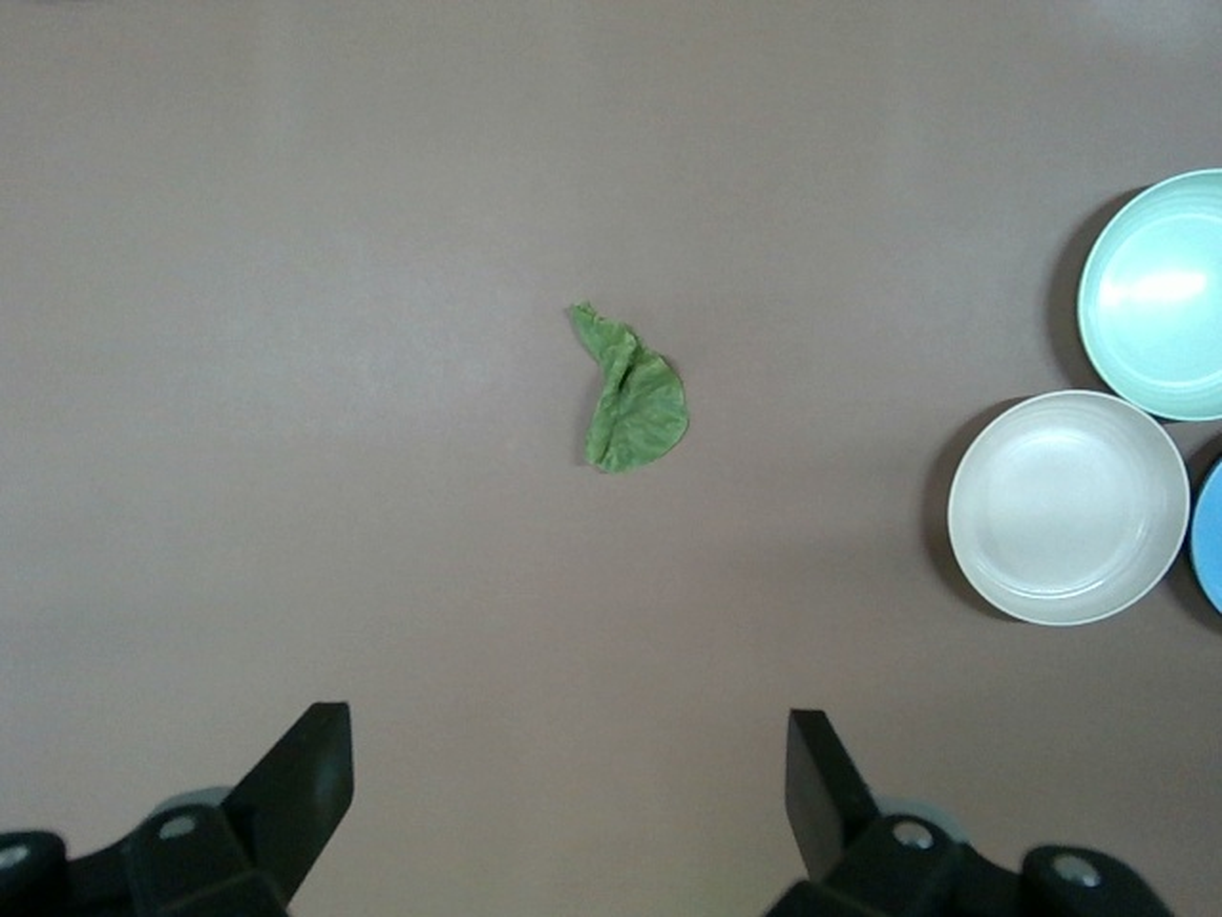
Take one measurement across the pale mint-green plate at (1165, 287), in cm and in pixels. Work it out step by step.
Physical span: about 18.0 cm
Opposite edges: (1149, 188), (1149, 413)
Apparent span = 413 - 188 = 225 px
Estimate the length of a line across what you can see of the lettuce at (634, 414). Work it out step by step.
Physical span: about 11.8 cm
Opposite edges: (624, 326), (640, 465)
Apparent span = sqrt((640 - 624)^2 + (465 - 326)^2) = 140 px
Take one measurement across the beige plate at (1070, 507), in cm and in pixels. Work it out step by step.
Physical span: about 19.9 cm
Opposite edges: (1068, 390), (1068, 625)
Apparent span = 625 - 390 = 235 px
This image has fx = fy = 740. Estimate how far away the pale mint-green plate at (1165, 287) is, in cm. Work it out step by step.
Depth = focal length * physical span / apparent span = 740 * 18.0 / 225 = 59.2 cm
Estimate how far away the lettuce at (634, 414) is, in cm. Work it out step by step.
Depth = focal length * physical span / apparent span = 740 * 11.8 / 140 = 62.4 cm
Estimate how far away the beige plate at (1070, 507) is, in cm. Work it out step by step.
Depth = focal length * physical span / apparent span = 740 * 19.9 / 235 = 62.7 cm
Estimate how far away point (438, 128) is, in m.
0.61
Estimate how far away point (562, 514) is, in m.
0.65
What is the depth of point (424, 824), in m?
0.68
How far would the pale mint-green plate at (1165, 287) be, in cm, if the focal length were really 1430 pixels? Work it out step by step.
Depth = focal length * physical span / apparent span = 1430 * 18.0 / 225 = 114.4 cm
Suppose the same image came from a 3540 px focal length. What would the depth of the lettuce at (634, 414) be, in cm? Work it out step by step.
Depth = focal length * physical span / apparent span = 3540 * 11.8 / 140 = 298.4 cm
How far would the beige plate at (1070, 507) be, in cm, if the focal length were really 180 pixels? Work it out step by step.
Depth = focal length * physical span / apparent span = 180 * 19.9 / 235 = 15.2 cm
